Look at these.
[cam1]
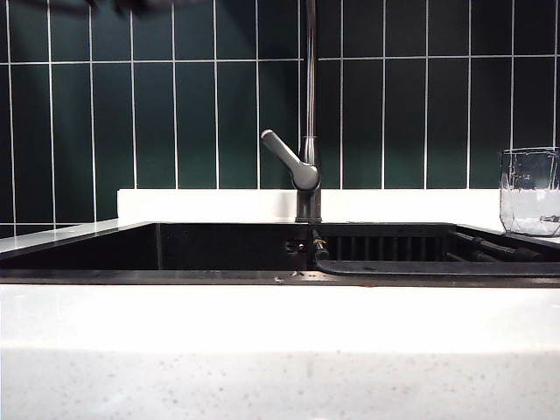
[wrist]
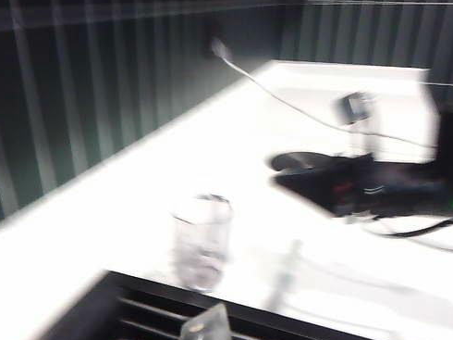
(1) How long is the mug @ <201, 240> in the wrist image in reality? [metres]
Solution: Estimated 0.124 m.
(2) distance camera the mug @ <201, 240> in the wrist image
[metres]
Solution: Depth: 0.488 m.
